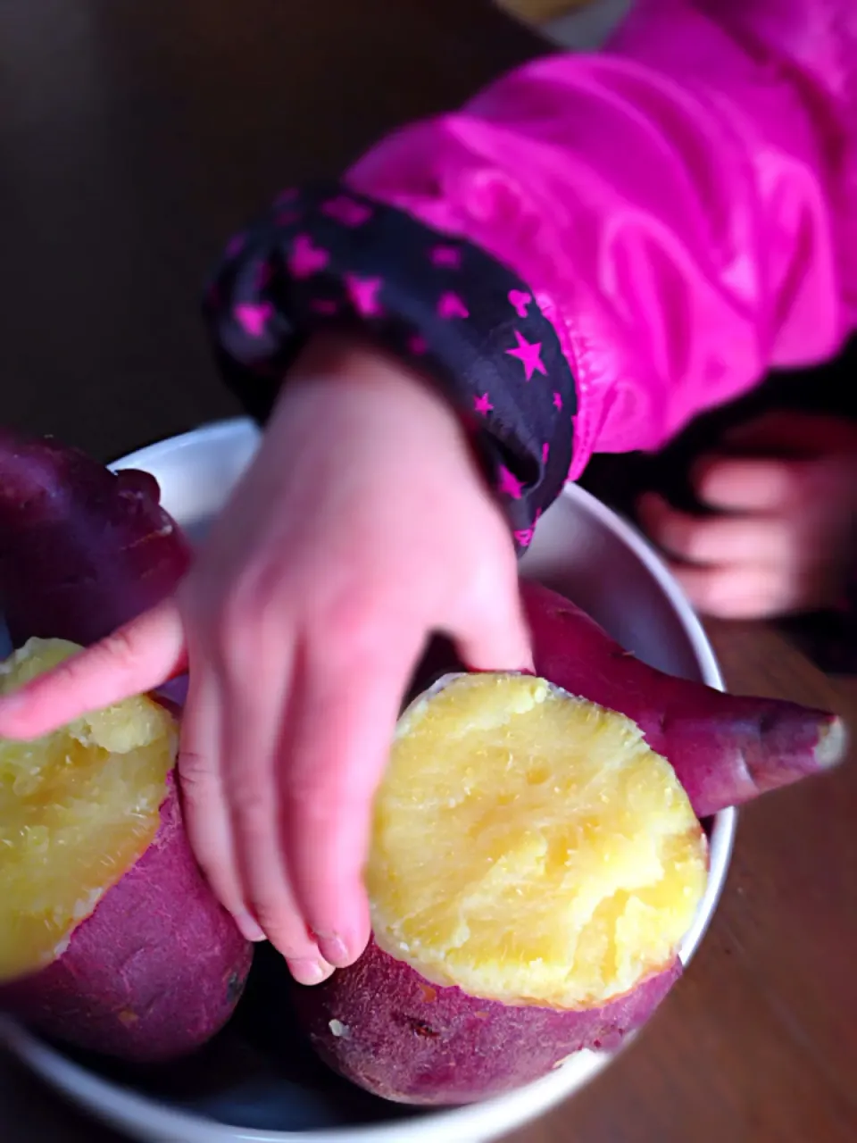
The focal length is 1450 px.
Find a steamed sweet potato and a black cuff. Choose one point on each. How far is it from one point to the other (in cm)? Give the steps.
Steamed sweet potato: at (511, 894), depth ≈ 25.4 cm
Black cuff: at (407, 318), depth ≈ 26.5 cm
Difference in the image plane ≈ 10.4 cm
Depth difference = 26.5 − 25.4 = 1.1 cm
Straight-line distance = √(difference in the image plane² + depth difference²) = √(10.4² + 1.1²) = 10.5 cm
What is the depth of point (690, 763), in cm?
28.6
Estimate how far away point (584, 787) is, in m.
0.27
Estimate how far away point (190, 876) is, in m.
0.26
